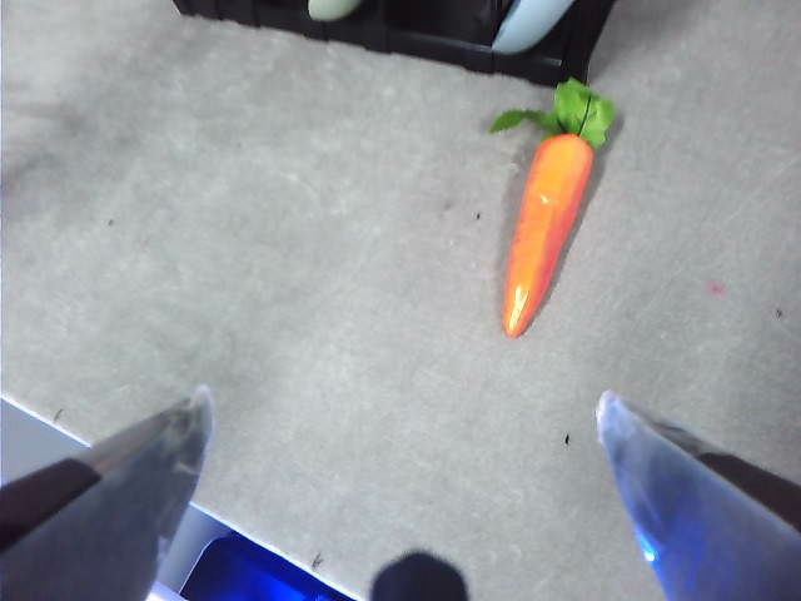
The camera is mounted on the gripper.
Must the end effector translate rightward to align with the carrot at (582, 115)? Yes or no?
yes
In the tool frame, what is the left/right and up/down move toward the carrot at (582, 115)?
11.9 cm to the right; 4.9 cm up
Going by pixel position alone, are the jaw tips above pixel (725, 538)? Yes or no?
yes
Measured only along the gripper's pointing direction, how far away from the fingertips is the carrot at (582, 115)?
~29.3 cm
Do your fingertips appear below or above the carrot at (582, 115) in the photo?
below
